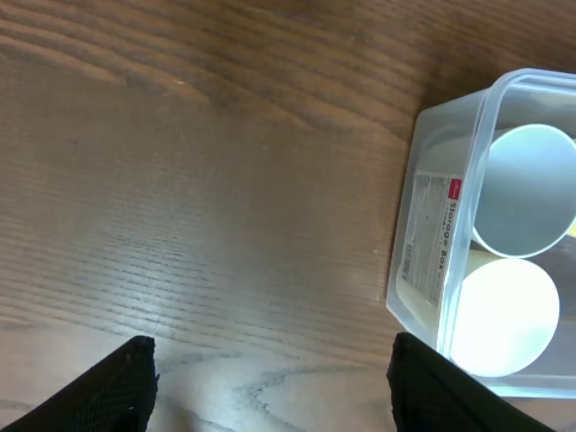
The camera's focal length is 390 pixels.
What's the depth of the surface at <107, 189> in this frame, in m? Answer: The depth is 0.266m.
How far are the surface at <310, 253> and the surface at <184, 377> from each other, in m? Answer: Roughly 0.138m.
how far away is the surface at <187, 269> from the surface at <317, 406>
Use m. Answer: About 0.160m, straight-line.
